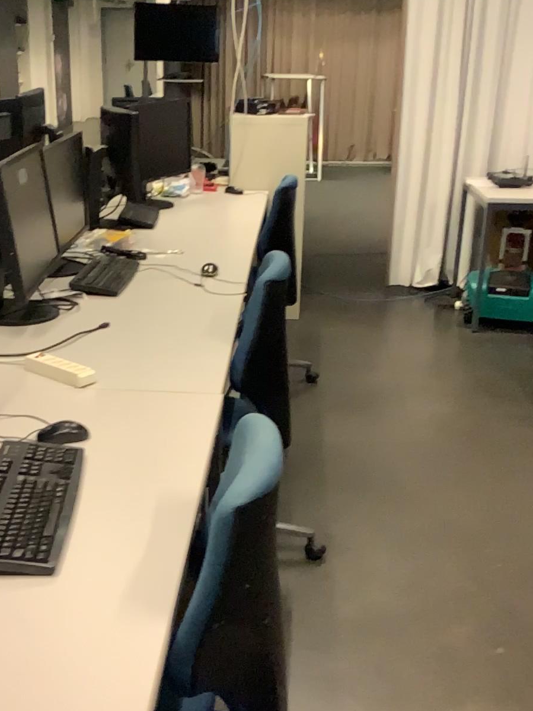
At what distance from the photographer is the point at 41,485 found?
1.65 meters

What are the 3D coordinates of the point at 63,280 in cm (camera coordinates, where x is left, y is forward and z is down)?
(66, 305, -24)

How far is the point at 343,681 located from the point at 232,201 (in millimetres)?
2862

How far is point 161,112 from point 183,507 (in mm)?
3438

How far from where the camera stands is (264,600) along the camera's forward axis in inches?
56.5

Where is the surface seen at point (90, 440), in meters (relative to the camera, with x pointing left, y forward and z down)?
(0.36, 1.91, 0.18)

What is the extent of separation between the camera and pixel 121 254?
3.46 m

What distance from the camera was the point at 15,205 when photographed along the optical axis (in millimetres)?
2530

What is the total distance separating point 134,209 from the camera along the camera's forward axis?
13.2 ft

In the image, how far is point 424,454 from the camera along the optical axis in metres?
3.68

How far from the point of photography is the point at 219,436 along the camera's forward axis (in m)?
1.98

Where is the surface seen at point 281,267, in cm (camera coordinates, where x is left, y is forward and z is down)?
(-4, 264, -24)

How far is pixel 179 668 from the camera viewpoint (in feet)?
4.08

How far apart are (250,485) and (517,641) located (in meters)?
1.39

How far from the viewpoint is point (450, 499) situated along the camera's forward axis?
10.9ft
